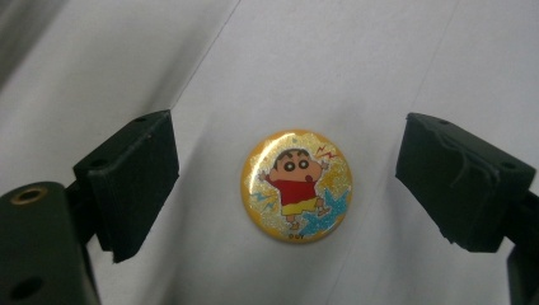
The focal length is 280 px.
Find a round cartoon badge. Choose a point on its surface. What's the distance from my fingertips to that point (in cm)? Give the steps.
Where the fingertips would meet: pixel (281, 140), depth ≈ 10.8 cm
Round cartoon badge: pixel (296, 177), depth ≈ 10.7 cm
Forward = object depth − fingertip depth = 10.7 − 10.8 = -0.1 cm
Right of the fingertips ≈ 0.6 cm
Down from the fingertips ≈ 1.4 cm
Straight-line distance = √(forward² + right² + down²) = √((-0.1)² + 0.6² + 1.4²) = 1.5 cm
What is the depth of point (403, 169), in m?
0.098
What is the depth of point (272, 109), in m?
0.119
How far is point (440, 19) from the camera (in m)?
0.130
